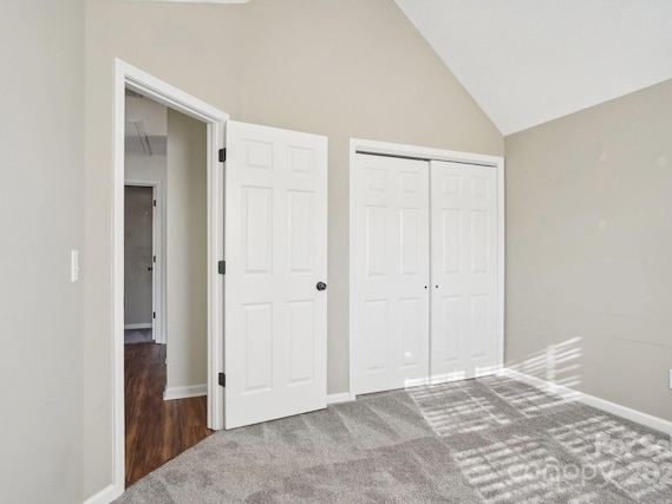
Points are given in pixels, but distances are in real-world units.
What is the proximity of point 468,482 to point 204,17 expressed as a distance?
3.06 metres

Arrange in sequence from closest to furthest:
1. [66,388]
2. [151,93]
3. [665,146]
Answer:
[66,388] < [151,93] < [665,146]

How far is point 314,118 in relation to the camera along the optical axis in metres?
3.07

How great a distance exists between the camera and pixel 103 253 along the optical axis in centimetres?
188

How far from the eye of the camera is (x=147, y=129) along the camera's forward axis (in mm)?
4364

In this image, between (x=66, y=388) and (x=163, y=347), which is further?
(x=163, y=347)

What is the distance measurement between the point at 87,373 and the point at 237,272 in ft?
3.41

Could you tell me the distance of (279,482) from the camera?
80.1 inches

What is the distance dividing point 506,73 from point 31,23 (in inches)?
129

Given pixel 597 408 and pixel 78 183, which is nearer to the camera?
pixel 78 183

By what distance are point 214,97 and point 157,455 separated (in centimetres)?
221

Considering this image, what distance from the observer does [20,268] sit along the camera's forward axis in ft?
3.84

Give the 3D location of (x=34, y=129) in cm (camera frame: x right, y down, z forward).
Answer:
(-98, -40, 129)

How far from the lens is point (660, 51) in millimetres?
2507

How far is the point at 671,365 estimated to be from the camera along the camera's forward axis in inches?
102

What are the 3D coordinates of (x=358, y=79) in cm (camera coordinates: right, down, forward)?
(19, -142, 325)

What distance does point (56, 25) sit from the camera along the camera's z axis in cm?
146

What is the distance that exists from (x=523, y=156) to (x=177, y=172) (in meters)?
3.12

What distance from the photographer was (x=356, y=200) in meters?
3.24

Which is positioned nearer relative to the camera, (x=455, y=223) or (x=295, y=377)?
(x=295, y=377)

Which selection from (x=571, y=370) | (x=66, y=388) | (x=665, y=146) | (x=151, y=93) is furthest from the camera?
(x=571, y=370)

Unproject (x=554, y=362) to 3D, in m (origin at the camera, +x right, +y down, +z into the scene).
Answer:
(1.88, 0.95, 3.38)

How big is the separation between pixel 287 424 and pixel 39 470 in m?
1.62
